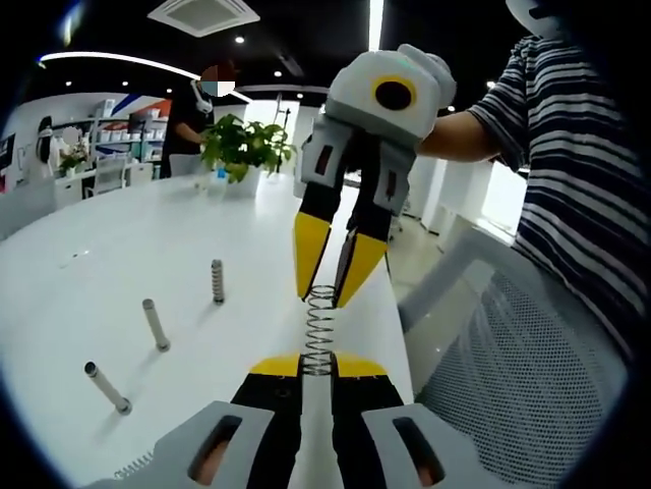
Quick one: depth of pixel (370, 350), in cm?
22.1 centimetres

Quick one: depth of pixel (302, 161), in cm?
13.0 centimetres

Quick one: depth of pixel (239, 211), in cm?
59.9 centimetres

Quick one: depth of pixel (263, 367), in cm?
8.6 centimetres

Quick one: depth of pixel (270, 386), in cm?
7.0 centimetres

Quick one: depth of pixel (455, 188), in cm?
409.2 centimetres

